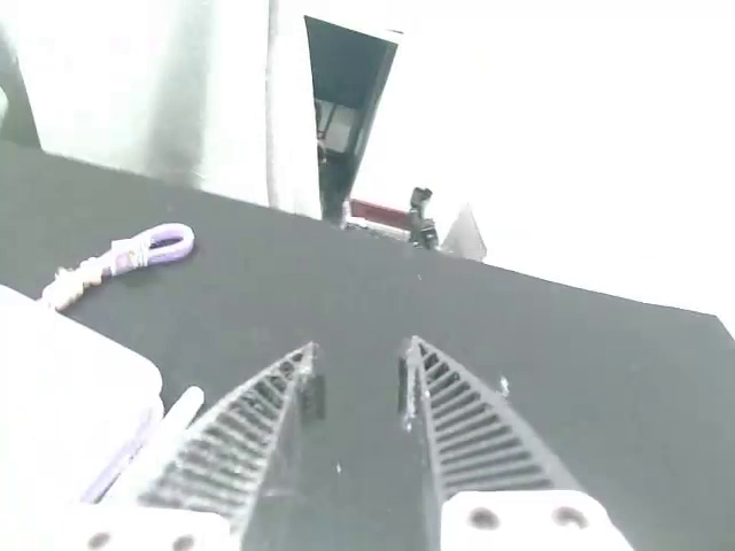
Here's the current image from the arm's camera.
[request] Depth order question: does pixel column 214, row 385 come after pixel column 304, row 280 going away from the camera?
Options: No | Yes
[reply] No
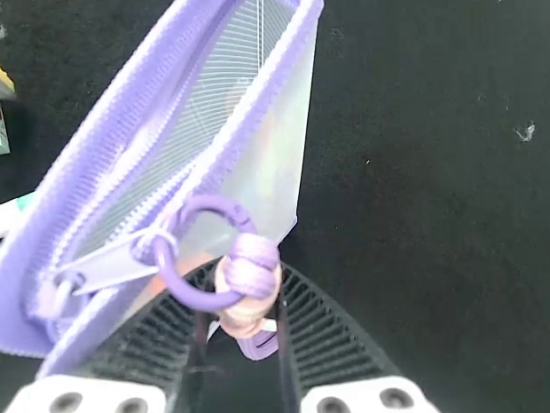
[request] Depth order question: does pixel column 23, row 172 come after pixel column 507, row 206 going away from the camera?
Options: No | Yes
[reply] No
